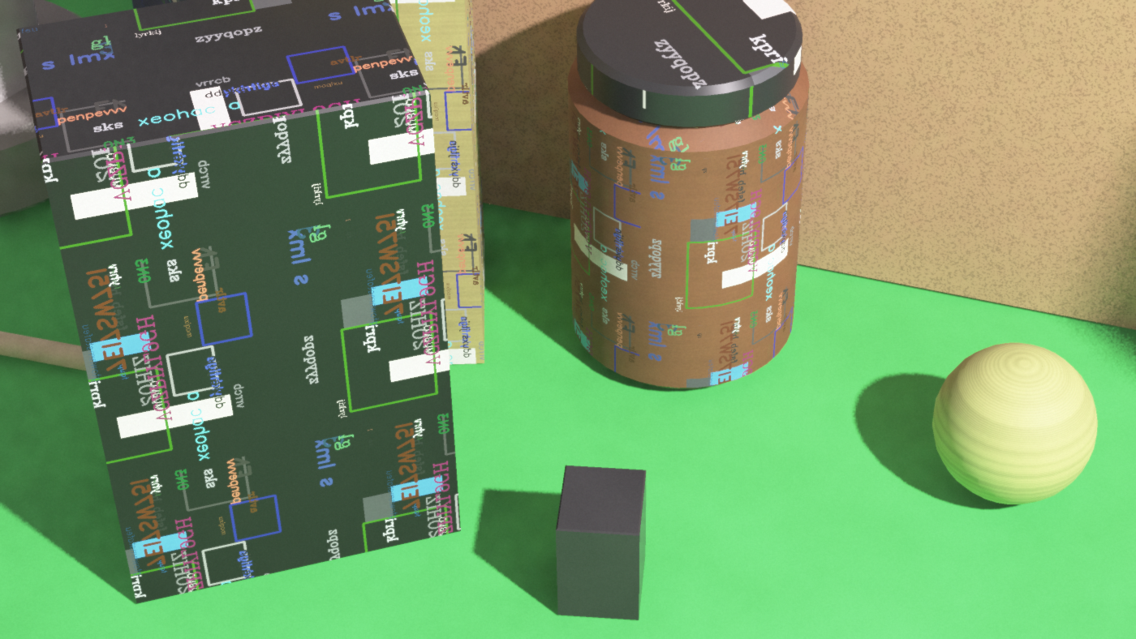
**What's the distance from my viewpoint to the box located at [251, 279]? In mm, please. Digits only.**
576

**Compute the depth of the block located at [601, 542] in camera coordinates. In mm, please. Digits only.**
611

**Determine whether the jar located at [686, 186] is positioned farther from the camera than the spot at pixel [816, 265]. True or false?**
false

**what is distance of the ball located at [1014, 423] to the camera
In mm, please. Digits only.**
633

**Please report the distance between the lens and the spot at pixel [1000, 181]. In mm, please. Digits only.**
705

